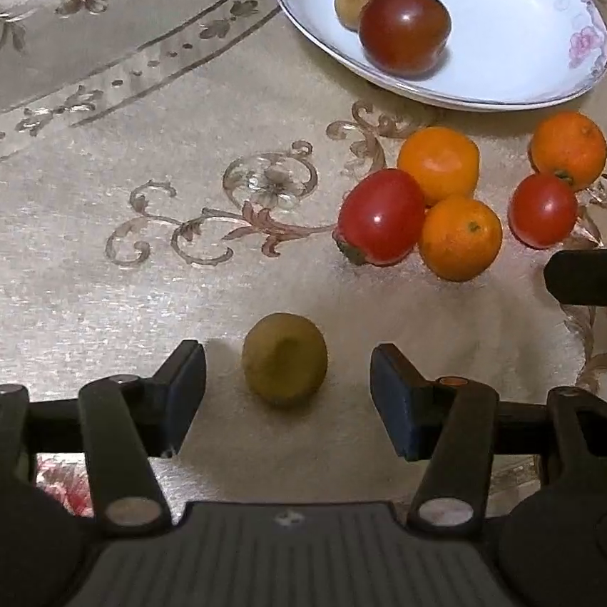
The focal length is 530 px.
Question: Would a 40 mm slot accommodate the small round olive-green fruit at pixel (285,348) widthwise?
Answer: yes

Question: Which is farther out, the cloth at pixel (43,194) or the small round olive-green fruit at pixel (285,348)?
Answer: the cloth

